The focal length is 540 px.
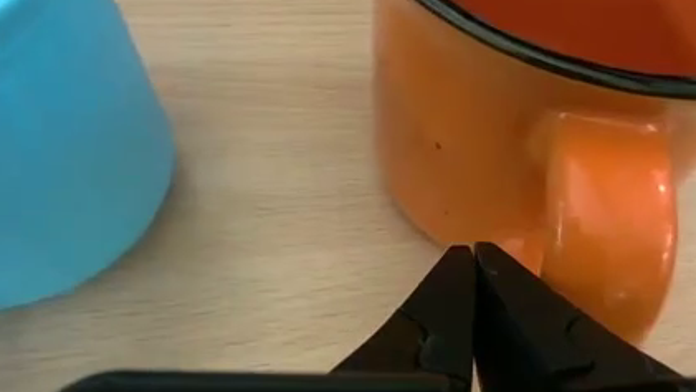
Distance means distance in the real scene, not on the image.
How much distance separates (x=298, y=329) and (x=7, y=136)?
0.09 metres

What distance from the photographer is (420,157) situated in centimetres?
13.3

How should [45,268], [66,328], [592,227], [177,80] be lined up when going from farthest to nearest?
[177,80] → [66,328] → [45,268] → [592,227]

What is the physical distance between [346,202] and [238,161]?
0.04 metres

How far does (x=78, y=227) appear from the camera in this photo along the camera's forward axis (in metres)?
0.14

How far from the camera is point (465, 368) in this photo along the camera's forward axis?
60 millimetres

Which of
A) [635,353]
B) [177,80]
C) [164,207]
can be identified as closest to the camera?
[635,353]

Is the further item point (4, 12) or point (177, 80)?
point (177, 80)

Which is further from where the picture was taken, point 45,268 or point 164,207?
point 164,207

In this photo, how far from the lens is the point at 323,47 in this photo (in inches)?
8.80

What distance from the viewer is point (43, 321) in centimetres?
16.4

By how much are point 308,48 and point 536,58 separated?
0.501ft

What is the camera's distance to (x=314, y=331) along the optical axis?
0.16 m

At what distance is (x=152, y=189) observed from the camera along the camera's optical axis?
0.16m

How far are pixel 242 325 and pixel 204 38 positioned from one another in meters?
0.12

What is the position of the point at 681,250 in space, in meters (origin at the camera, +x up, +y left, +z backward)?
(-0.019, -0.116, -0.172)

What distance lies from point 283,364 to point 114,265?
2.39 inches

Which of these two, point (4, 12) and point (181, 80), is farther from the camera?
point (181, 80)

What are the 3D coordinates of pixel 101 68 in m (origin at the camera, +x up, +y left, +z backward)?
(0.027, 0.052, -0.121)

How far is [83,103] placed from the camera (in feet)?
0.39

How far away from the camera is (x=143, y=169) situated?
0.489ft

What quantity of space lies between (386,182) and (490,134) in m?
0.08

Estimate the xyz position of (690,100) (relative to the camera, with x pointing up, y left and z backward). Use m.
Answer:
(0.016, -0.055, -0.079)
